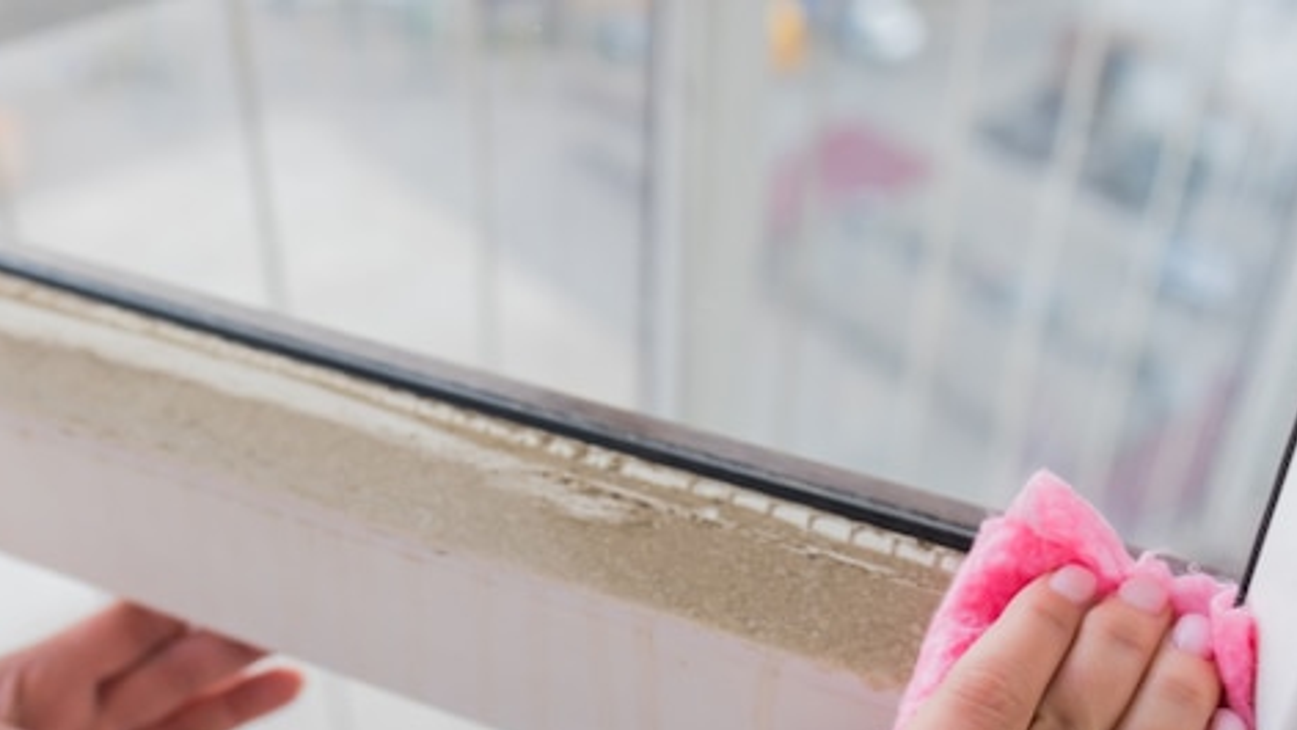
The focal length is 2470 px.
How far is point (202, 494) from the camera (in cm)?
75.7
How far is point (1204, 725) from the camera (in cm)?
60.6
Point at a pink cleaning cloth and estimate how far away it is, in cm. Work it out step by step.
Position in the image: (1058, 546)
Endpoints: (956, 574), (1254, 618)
Apparent size = sqrt((1254 - 956)^2 + (618 - 574)^2) = 301 px
Actual size ≈ 7.5 cm
Distance = focal length * actual size / apparent size = 2470 * 7.5 / 301 = 61.5 cm
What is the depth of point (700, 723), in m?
0.71
